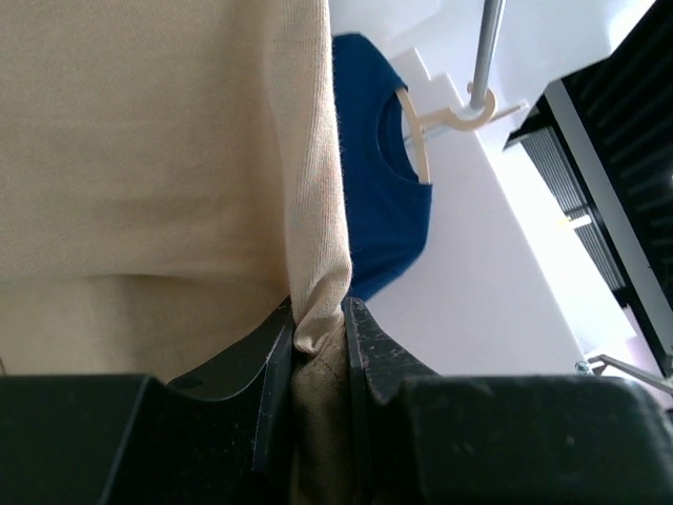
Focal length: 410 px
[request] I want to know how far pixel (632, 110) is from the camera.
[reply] 2.92 m
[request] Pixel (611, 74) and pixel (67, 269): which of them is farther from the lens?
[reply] Pixel (611, 74)
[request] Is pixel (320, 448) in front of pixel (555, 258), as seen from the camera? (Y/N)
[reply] Y
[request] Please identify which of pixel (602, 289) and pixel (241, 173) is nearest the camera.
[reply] Pixel (241, 173)
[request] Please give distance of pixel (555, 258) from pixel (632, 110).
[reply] 1.86 m
